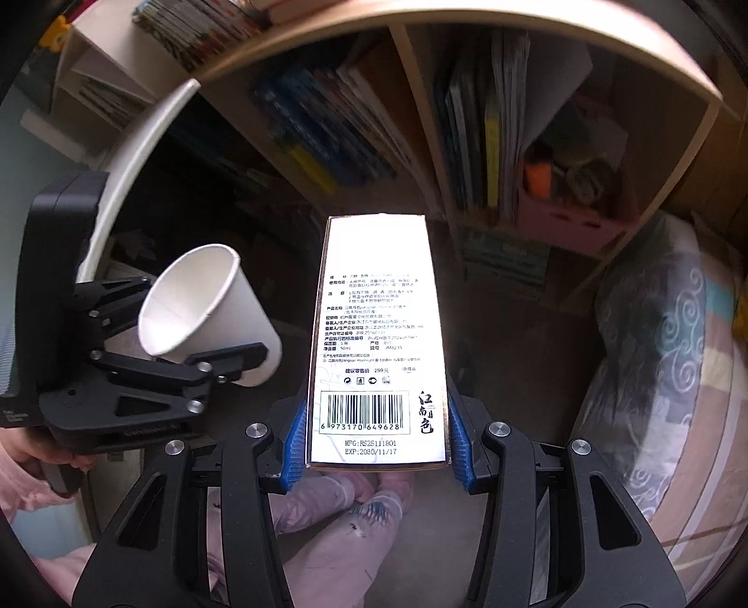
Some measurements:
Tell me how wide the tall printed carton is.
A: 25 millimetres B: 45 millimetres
B: 45 millimetres
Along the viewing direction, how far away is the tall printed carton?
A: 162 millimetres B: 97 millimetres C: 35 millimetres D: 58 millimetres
B: 97 millimetres
